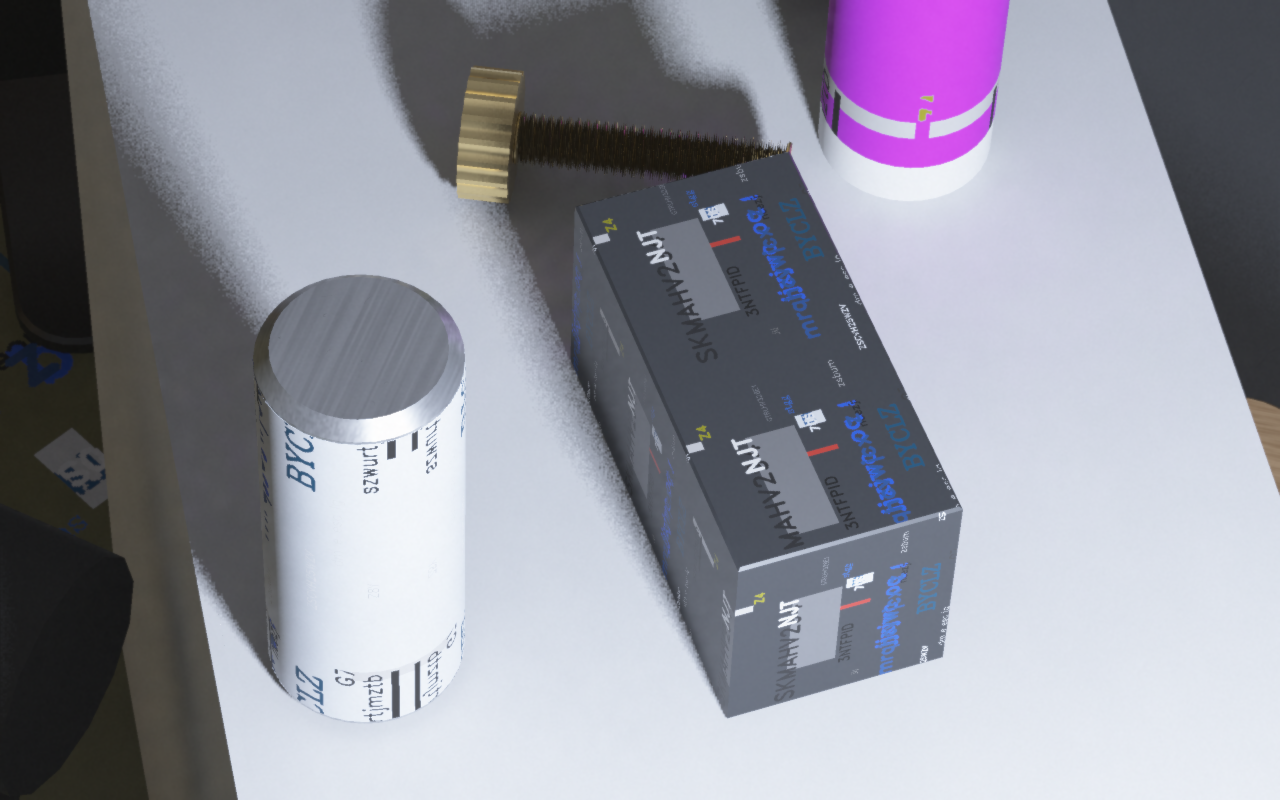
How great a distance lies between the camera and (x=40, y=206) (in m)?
2.097

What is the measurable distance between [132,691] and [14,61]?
272 millimetres

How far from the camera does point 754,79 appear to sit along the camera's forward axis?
1491 millimetres

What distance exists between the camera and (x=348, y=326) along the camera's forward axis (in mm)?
1261

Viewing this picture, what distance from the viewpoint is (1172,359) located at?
143.2cm

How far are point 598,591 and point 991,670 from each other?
0.109 meters

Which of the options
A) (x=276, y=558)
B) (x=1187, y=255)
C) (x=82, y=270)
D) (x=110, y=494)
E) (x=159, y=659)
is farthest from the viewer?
(x=82, y=270)

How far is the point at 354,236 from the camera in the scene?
1451 mm

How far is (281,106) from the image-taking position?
4.853 ft

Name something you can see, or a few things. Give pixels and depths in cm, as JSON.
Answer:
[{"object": "can", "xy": [362, 495], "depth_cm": 126.2}]

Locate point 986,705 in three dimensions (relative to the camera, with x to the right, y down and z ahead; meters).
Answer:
(0.093, 0.082, 1.359)

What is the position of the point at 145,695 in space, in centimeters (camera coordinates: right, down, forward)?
(-17.9, 10.7, 182.6)

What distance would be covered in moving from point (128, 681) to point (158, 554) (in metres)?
0.402

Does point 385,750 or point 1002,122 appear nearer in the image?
point 385,750

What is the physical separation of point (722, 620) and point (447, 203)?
190 millimetres

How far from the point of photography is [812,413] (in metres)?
1.329

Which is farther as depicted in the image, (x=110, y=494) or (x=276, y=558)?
(x=110, y=494)

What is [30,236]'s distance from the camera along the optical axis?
82.17 inches
